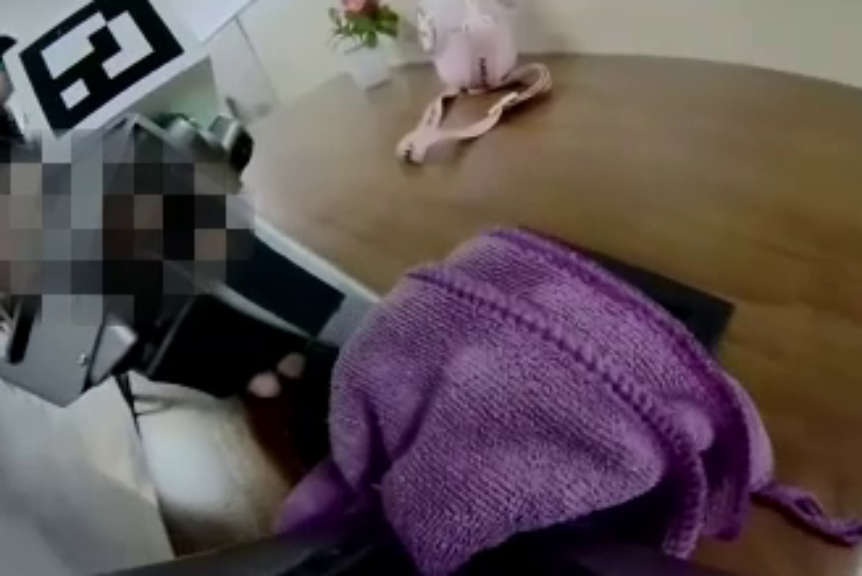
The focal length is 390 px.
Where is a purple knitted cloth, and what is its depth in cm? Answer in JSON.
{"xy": [513, 390], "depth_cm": 8.7}
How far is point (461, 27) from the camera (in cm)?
36.9
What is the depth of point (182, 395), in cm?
21.5
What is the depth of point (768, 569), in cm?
8.8
